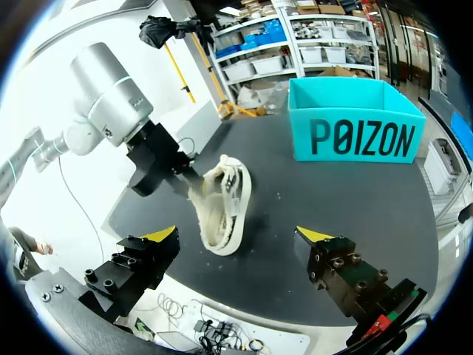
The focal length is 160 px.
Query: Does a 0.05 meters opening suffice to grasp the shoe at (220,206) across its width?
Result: no
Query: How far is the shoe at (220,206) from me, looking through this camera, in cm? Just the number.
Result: 32.8
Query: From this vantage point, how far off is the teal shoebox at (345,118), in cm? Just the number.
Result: 26.4
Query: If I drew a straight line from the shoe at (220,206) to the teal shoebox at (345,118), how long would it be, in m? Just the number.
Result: 0.336
